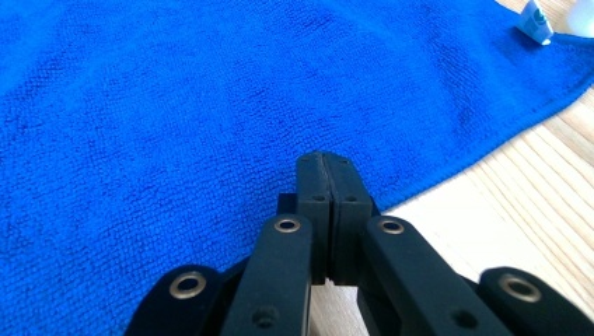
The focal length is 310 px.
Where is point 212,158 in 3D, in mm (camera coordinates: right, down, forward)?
(-32, -4, 116)

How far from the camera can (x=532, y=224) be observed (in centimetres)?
11.8

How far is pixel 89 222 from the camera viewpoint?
0.10 meters

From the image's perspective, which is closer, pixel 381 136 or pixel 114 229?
pixel 114 229

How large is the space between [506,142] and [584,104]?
57 mm

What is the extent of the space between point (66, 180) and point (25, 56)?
0.299 feet

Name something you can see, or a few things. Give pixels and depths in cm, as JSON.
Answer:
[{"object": "towel", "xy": [173, 105], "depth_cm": 13.5}, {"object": "small white label", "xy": [534, 21], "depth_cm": 16.1}]

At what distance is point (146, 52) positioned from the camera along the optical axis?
158 mm

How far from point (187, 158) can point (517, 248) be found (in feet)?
0.42

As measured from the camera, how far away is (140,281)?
0.09 meters

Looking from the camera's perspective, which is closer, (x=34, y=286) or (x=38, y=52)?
(x=34, y=286)

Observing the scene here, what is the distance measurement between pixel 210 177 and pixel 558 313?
98 millimetres

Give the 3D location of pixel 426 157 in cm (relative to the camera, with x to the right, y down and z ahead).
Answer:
(5.6, -0.5, 13.1)

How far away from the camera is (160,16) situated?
17.2 centimetres

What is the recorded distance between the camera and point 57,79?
14.9 cm

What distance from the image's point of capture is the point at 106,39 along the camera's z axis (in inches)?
6.41

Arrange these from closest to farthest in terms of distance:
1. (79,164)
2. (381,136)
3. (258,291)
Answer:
(258,291) → (79,164) → (381,136)

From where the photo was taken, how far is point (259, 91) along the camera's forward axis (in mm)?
147
